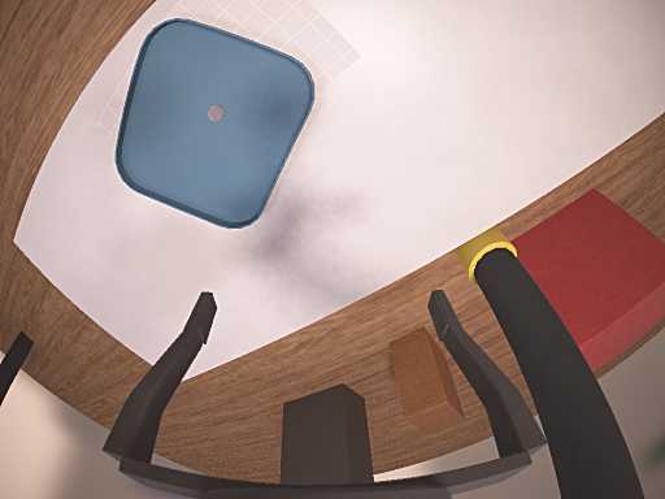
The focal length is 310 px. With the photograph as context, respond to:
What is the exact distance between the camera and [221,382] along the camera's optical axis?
79.10 inches

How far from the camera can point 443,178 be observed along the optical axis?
37.6 cm

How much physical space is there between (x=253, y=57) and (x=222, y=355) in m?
0.528

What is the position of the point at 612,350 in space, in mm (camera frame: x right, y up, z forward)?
(1253, -451, 912)

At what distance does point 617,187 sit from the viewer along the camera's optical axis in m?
1.216

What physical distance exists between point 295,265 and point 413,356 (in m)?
1.385

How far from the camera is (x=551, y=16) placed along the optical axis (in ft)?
0.789

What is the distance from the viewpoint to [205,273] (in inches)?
17.64

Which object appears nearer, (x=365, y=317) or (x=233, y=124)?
(x=233, y=124)

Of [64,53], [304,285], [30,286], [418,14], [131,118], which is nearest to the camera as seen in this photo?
[418,14]

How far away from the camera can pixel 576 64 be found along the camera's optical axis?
0.897 feet

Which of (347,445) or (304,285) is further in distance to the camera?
(347,445)

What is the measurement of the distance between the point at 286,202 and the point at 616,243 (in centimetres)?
144.9

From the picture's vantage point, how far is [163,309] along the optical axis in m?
0.492

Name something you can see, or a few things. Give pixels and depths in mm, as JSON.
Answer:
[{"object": "coin", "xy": [216, 112], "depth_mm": 311}, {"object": "tray", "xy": [199, 147], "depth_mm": 335}]

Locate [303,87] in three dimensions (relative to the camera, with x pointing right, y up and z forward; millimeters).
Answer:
(-32, 178, 305)

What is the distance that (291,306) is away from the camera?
492 millimetres

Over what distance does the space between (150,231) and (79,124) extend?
0.196 metres
